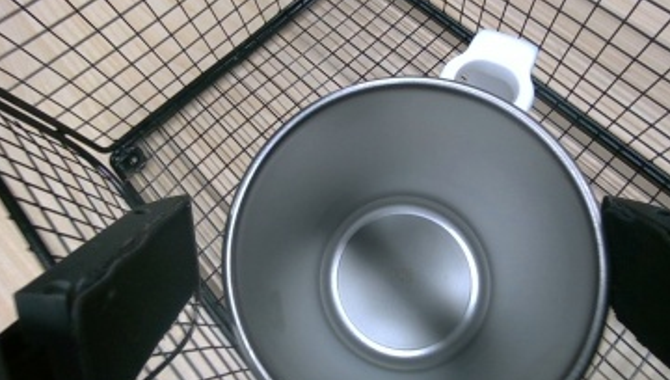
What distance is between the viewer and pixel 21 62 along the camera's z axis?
0.896 ft

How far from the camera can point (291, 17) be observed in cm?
25.3

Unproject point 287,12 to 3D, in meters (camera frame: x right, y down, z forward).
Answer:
(-0.029, -0.112, 0.252)

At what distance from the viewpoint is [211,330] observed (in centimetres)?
20.1

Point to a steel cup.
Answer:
[415, 254]

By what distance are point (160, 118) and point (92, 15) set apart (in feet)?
0.344

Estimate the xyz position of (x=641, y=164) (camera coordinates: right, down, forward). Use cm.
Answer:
(15.4, -1.3, 19.4)

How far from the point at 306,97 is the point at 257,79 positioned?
0.111ft

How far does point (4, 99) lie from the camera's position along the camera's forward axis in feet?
0.576

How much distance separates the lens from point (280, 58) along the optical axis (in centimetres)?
24.6

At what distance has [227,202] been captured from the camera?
220 millimetres

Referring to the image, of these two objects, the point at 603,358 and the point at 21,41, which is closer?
the point at 603,358

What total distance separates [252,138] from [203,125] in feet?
0.102

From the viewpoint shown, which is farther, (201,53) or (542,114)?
(201,53)

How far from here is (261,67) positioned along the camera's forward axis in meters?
0.246

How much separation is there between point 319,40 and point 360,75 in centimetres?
3.7

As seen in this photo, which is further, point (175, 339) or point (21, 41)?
point (21, 41)

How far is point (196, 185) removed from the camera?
0.226 meters
